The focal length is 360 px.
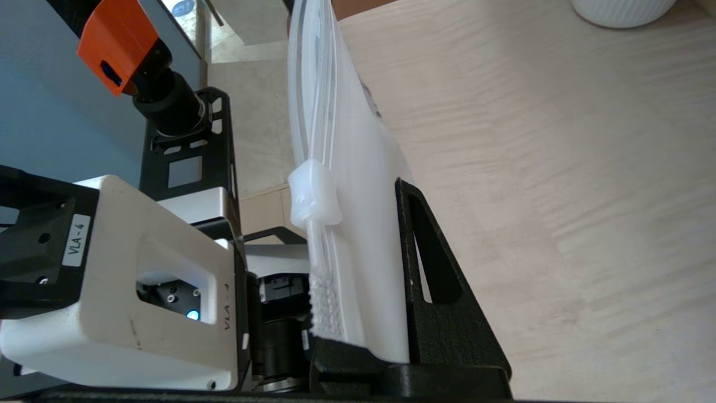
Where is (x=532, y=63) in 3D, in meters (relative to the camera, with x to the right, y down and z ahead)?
(0.168, -0.135, 0.347)

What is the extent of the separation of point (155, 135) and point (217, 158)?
129 millimetres

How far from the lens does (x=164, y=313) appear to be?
33.1 cm

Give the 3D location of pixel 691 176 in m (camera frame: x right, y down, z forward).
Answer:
(0.253, -0.021, 0.270)

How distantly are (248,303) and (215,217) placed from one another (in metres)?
0.134

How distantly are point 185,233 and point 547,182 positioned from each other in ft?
1.205

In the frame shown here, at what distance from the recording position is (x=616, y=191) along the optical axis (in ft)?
0.906

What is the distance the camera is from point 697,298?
23.5 centimetres

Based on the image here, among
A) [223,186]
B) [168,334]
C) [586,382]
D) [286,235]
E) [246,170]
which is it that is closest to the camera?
[586,382]

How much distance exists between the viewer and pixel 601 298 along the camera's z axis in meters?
0.246

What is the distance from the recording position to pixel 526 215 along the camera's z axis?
0.282m

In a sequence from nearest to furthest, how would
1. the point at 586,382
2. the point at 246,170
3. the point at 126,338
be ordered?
the point at 586,382
the point at 126,338
the point at 246,170

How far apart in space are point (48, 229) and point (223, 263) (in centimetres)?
24.0

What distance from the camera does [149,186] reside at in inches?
22.77

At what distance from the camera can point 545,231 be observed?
273 millimetres

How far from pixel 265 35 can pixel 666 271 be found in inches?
75.04

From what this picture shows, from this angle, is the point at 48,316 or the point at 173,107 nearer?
the point at 48,316

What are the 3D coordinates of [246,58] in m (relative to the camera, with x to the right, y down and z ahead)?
(-0.546, -0.703, 1.745)

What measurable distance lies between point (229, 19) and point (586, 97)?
206.0 centimetres

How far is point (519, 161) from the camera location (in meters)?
0.303

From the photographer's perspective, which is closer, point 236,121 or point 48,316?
point 48,316

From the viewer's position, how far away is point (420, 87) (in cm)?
36.0

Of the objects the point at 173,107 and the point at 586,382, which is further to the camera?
the point at 173,107
